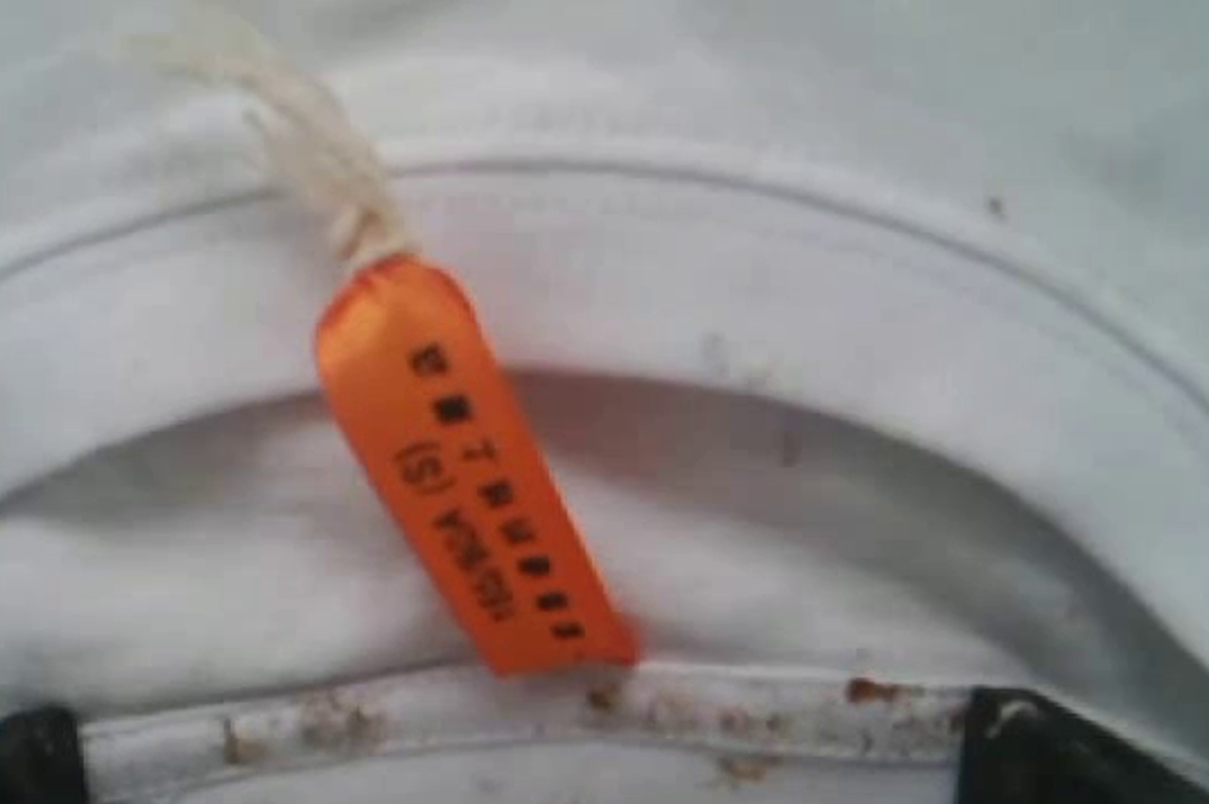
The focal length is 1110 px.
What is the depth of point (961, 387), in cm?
9.1
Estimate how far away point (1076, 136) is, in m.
0.094
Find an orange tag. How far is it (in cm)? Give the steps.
Pixel: (419, 394)
Endpoints: (397, 517), (536, 446)
Size in pixels = √((536 - 397)² + (517 - 446)²) = 156 px
Real size ≈ 1.3 cm
Depth = focal length × real size / size in pixels = 1110 × 1.3 / 156 = 9.2 cm
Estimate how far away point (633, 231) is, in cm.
8.8
